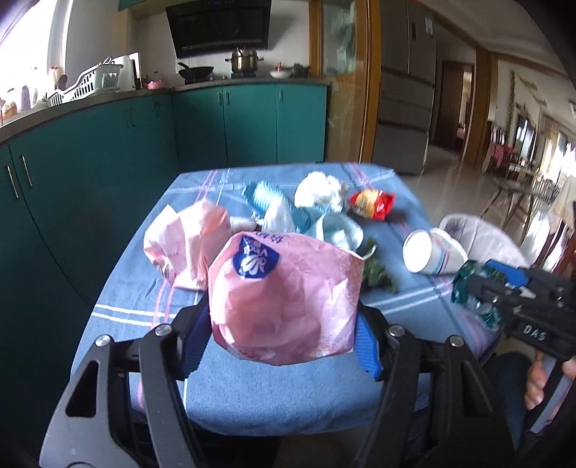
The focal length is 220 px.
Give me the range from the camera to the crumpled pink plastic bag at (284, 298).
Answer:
About 8.7 cm
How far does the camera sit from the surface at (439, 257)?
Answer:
About 21.8 cm
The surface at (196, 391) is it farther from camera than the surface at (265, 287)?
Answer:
Yes
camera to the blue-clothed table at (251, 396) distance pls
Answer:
About 14.1 cm
